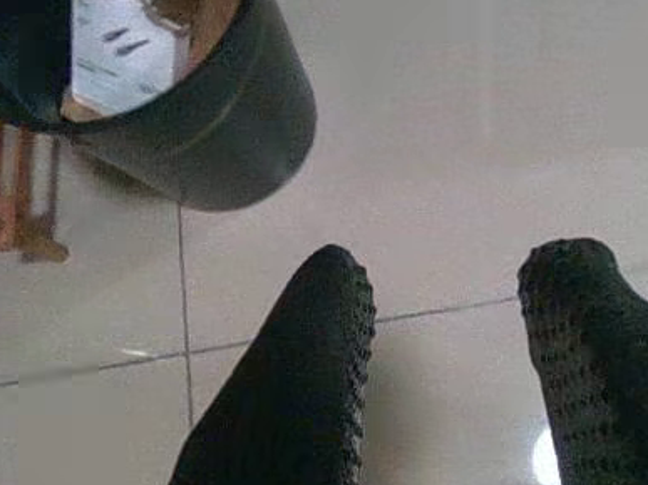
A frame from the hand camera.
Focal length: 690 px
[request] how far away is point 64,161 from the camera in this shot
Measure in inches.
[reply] Approximately 30.6 in
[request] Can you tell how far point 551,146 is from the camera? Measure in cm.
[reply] Approximately 64.8 cm
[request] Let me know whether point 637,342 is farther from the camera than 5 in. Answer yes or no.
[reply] No
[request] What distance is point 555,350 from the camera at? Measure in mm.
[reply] Approximately 86 mm
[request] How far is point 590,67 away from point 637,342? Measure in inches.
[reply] Approximately 26.0 in
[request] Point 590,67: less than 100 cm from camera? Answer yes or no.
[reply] Yes
